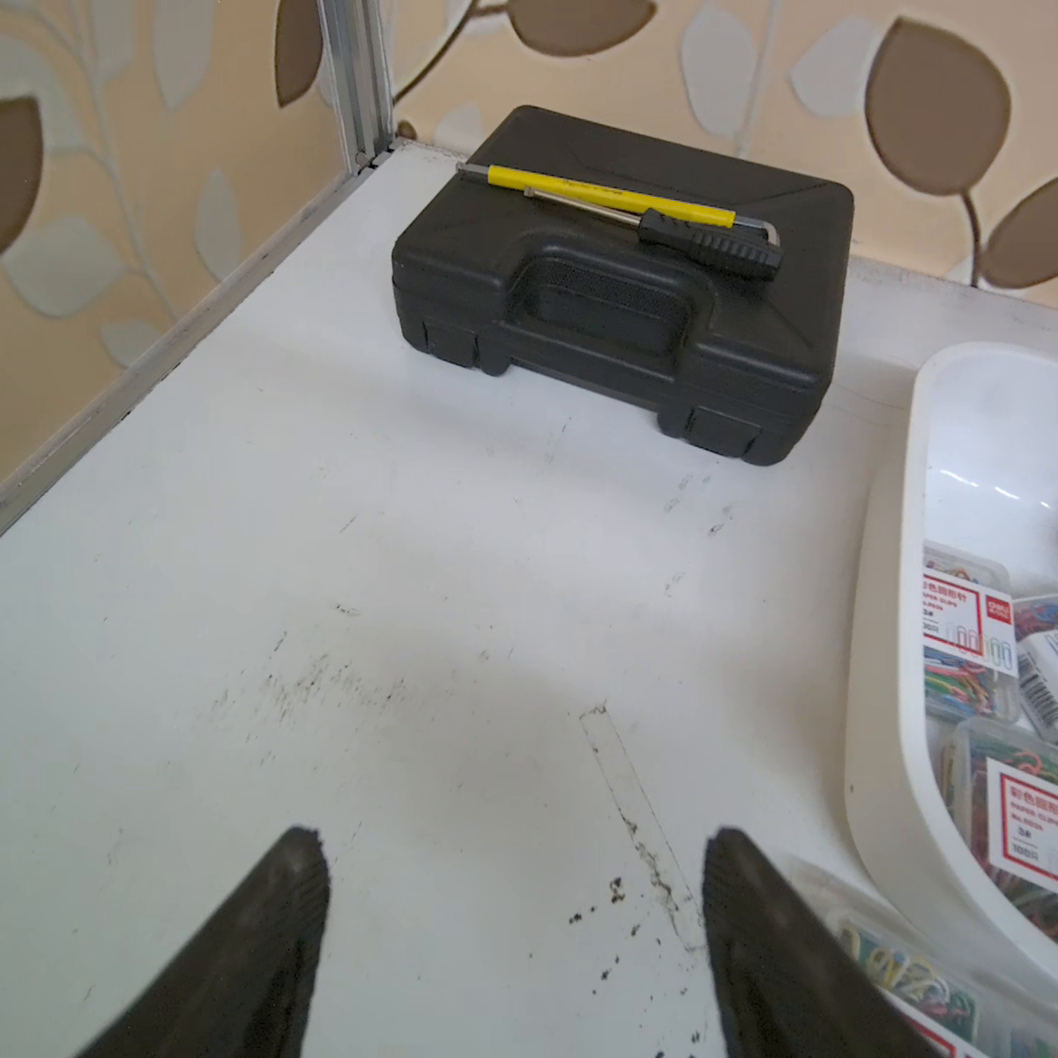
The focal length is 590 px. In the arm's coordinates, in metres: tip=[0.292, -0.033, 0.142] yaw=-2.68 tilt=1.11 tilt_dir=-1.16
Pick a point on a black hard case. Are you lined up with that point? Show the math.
Black hard case: pixel (528, 284)
Going straight down, the gripper lands at: (479, 934)
Offset right in the picture ≈ 0.016 m
Offset up in the picture ≈ 0.271 m
Picture right, in the arm's axes = (cos(yaw), sin(yaw)) = (cos(-2.68), sin(-2.68)) = (-0.895, -0.445)
Picture up, in the arm's axes = (-sin(yaw), cos(yaw)) = (0.445, -0.895)
Move = offset right × picture right + offset up × picture up = 0.016 × (-0.895, -0.445) + 0.271 × (0.445, -0.895) = (0.106, -0.250) m
New position = tip + move = (0.292, -0.033) + (0.106, -0.250) = (0.398, -0.283) m
Distance to move = √(0.106² + (-0.250)²) = 0.272 m
Lined up (within 0.02 m)? 0.272 ≥ 0.02, so no
